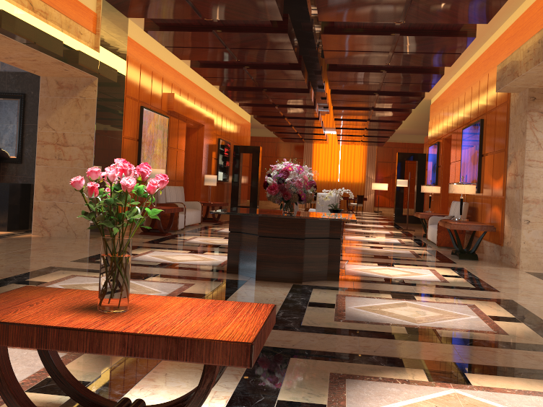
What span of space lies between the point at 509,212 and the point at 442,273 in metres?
2.50

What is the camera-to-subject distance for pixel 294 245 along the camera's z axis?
706 centimetres

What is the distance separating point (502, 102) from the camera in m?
11.0

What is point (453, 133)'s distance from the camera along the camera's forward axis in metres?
16.1

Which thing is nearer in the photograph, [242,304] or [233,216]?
[242,304]

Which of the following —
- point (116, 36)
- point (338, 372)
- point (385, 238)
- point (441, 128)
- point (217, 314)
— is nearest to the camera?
point (217, 314)

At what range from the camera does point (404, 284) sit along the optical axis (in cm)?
744

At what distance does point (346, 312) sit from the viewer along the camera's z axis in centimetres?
558

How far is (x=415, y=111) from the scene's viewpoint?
24.3m

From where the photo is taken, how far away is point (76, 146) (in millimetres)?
10805

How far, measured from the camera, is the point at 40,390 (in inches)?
123

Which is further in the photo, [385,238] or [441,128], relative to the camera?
[441,128]

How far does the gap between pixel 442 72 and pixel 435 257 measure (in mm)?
3496

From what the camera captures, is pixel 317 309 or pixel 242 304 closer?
pixel 242 304

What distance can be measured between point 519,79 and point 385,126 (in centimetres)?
1276

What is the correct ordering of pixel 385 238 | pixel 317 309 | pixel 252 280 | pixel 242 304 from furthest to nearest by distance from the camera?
pixel 385 238
pixel 252 280
pixel 317 309
pixel 242 304

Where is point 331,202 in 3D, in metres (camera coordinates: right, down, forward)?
(1.40, -0.03, 14.93)

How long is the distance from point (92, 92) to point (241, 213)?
199 inches

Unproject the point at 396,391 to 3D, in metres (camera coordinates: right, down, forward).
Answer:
(0.66, 1.00, 3.44)

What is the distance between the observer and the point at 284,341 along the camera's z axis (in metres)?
4.39

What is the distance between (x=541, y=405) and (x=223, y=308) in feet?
5.98

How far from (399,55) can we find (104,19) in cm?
503

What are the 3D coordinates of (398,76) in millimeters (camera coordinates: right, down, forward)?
(2431, -2433, 12253)
